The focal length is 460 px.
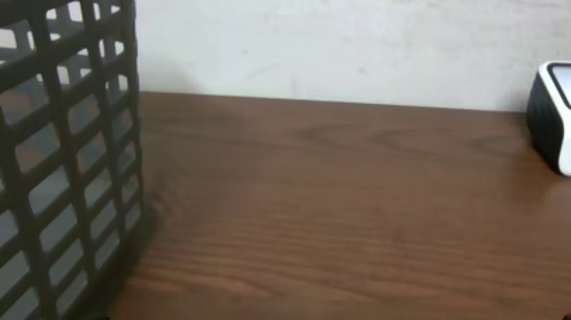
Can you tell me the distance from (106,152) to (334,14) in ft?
1.14

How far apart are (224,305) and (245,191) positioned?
13.4 centimetres

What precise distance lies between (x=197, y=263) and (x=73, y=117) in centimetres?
15.0

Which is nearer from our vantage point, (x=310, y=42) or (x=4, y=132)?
(x=4, y=132)

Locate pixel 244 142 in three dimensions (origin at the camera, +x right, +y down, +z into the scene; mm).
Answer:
(-43, -19, 504)

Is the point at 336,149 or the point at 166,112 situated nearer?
the point at 336,149

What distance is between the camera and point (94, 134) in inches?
9.80

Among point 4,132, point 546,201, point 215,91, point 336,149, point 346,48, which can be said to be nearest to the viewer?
point 4,132

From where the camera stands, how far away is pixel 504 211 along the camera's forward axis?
1.286ft

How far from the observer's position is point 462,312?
298mm

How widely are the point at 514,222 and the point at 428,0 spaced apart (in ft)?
0.89

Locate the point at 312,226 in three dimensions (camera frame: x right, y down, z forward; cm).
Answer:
(2.4, 5.6, 38.0)

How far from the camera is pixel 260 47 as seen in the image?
55.5cm

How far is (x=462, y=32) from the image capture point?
524 millimetres

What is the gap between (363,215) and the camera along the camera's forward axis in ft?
1.29

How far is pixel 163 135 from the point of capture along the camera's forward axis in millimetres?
521

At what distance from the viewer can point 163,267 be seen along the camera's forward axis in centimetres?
34.2

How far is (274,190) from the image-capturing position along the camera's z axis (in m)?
0.43

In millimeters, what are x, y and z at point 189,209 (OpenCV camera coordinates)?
(-82, 43, 403)

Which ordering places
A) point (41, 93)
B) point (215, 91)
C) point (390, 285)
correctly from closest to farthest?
point (41, 93) < point (390, 285) < point (215, 91)

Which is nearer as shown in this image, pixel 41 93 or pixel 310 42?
pixel 41 93

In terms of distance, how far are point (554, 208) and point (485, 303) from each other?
0.15 meters

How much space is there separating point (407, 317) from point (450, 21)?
36.6 centimetres
